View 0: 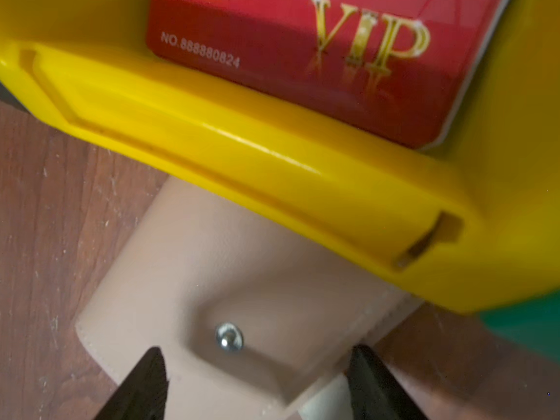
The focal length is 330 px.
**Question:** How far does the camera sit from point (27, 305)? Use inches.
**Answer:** 6.2 in

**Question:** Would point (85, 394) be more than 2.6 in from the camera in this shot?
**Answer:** Yes

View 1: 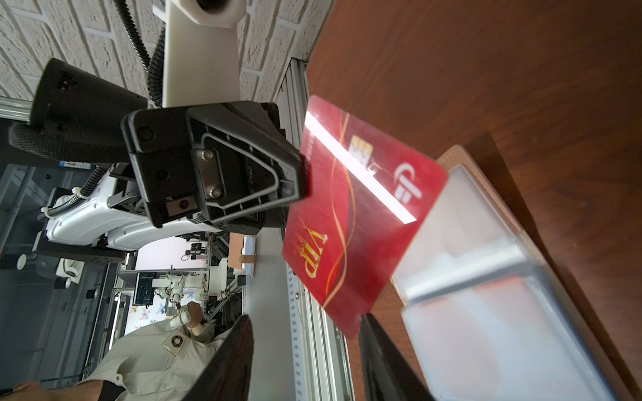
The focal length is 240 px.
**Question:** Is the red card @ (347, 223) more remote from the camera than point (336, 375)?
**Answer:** No

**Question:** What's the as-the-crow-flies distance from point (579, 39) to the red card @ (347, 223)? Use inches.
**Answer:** 5.4 in

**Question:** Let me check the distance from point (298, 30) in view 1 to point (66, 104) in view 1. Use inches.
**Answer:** 16.9 in

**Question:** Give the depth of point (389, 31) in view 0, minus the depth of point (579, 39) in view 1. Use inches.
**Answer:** -2.0 in

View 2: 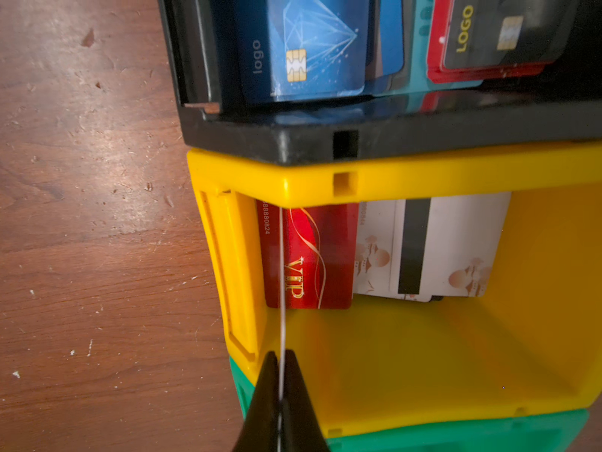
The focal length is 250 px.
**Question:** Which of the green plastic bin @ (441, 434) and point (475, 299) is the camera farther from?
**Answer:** Point (475, 299)

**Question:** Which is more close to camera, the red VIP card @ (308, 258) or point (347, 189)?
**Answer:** Point (347, 189)

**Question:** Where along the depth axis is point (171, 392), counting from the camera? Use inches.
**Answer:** 9.0 in

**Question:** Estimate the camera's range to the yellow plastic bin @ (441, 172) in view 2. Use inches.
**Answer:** 2.8 in

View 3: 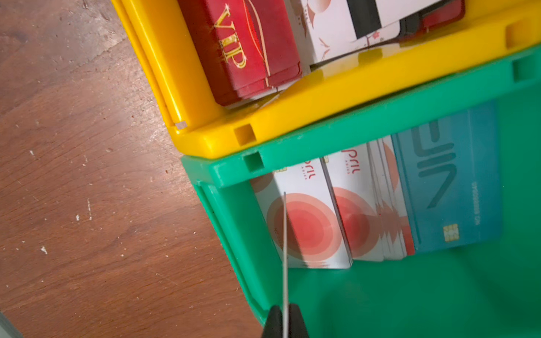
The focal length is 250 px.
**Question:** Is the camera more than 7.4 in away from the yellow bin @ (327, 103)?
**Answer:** No

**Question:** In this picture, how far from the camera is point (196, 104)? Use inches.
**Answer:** 5.6 in

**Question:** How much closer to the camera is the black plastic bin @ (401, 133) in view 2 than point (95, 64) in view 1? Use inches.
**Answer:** 16.6 in

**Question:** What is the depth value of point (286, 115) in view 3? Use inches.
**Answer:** 3.5 in

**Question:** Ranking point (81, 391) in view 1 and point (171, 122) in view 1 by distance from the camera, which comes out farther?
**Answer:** Point (81, 391) in view 1

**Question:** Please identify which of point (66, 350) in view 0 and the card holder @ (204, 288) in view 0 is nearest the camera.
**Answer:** The card holder @ (204, 288) in view 0

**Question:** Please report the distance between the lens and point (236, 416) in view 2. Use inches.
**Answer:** 10.0 in

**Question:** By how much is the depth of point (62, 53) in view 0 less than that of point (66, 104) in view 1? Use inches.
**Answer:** 3.7 in

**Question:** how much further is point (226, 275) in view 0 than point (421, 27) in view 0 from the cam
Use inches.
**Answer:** 1.7 in

